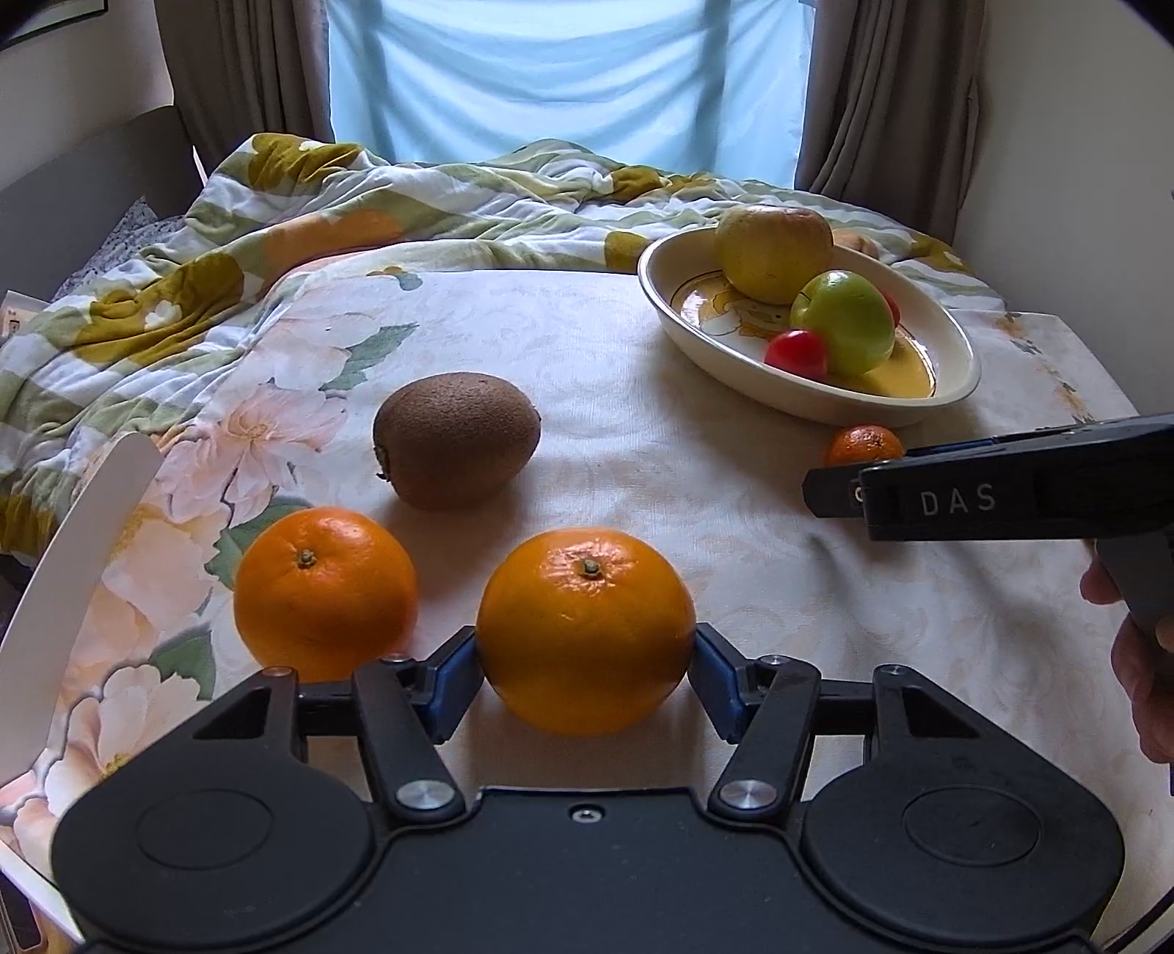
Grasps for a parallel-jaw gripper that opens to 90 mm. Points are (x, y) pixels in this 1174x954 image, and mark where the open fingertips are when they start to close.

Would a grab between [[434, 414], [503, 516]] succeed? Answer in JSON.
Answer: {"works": true}

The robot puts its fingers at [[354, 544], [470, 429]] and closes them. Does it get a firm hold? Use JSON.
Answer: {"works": false, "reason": "finger_hits_object"}

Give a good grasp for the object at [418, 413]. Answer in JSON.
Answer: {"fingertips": [[360, 511], [561, 415]]}

